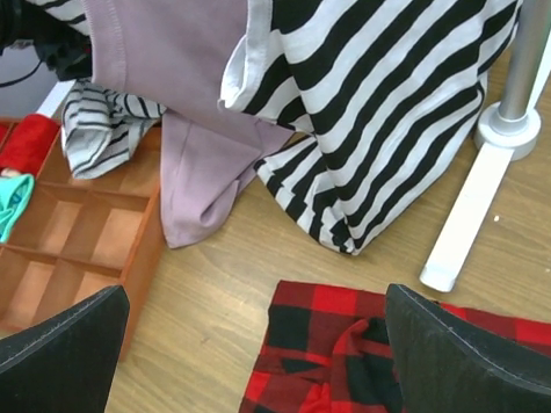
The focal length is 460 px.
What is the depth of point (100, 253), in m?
0.533
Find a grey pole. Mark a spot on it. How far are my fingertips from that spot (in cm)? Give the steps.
Where the fingertips would meet: at (253, 297), depth ≈ 14.9 cm
Grey pole: at (528, 43), depth ≈ 35.2 cm
Ahead = object depth - fingertip depth = 35.2 - 14.9 = 20.3 cm
Right of the fingertips ≈ 20.6 cm
Down from the fingertips ≈ -17.1 cm
Distance = √(ahead² + right² + down²) = √(20.3² + 20.6² + (-17.1)²) = 33.6 cm
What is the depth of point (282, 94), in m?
0.302
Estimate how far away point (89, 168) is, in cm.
51.8
